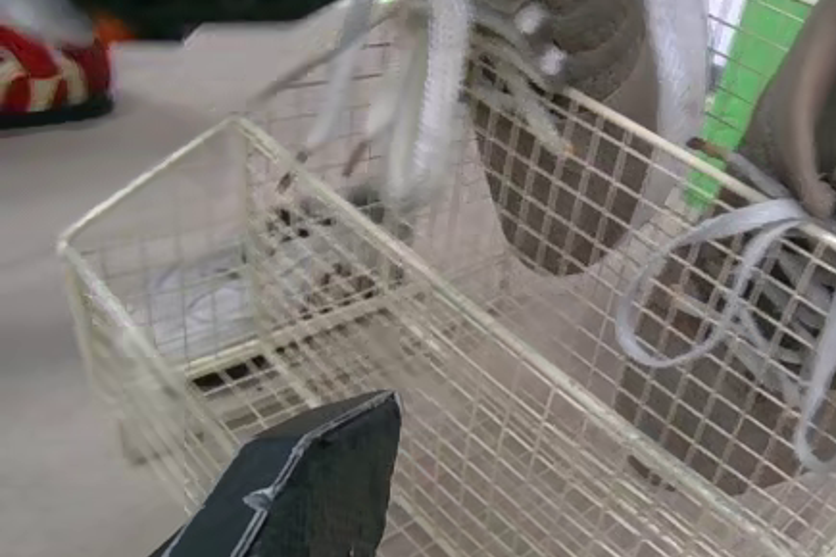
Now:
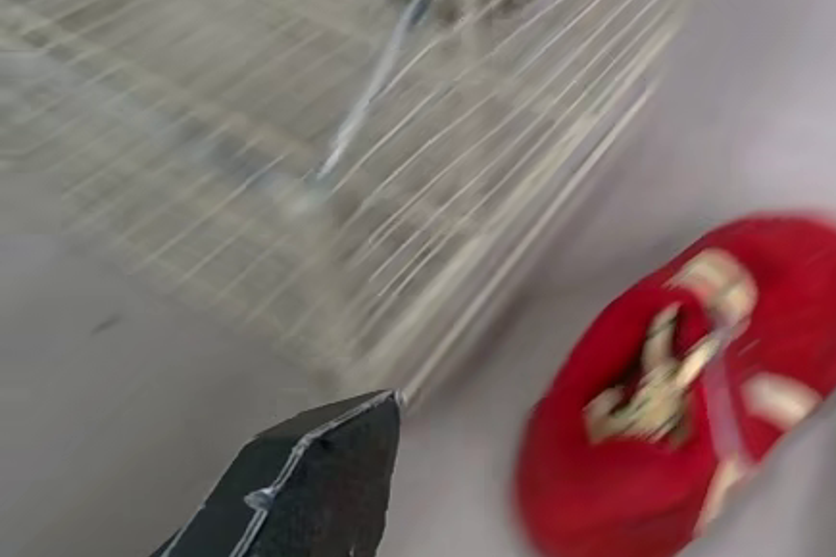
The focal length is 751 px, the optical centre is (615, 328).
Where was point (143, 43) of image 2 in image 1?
[402, 406]
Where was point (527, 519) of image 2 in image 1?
out of view
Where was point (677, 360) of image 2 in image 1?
out of view
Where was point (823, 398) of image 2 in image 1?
out of view
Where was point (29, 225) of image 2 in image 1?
out of view
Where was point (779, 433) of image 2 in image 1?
out of view
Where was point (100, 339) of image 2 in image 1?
out of view
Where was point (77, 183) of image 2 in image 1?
hidden
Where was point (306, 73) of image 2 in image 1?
[530, 472]
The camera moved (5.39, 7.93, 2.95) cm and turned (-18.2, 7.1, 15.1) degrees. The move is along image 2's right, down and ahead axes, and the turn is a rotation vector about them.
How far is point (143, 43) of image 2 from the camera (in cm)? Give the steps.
Match in image 1: (402, 406)
Lens distortion: small
With the camera's turn undone = (402, 406) rotated by (18.2, -7.1, -15.1) degrees = (293, 235)
Parallax in y = 235 - 43 = 192 px
Pixels from centre = 235 - 328 = -93 px
Depth = (focal length * move down - pixels from centre * move ahead) / parallax = (751 * 7.93 - (-93) * 2.95) / 192 = (5955.43 - (-274.35)) / 192 = 6229.78 / 192 = 32.4 cm
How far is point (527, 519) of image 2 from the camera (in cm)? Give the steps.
Match in image 1: out of view, so can't triangulate
Depth by eye: about 19.3 cm
